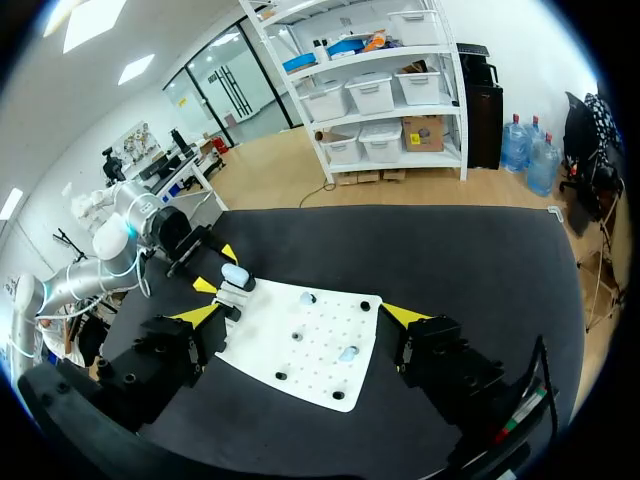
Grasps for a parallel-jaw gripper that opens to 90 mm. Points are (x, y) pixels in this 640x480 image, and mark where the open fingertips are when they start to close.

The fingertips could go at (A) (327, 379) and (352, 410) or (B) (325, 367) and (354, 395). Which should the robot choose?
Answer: A

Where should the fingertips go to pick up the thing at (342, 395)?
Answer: [[330, 405], [347, 385]]

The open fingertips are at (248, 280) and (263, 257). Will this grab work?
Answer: No

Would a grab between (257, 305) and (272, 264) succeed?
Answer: No

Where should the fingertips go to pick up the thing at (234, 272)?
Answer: [[234, 292], [248, 269]]

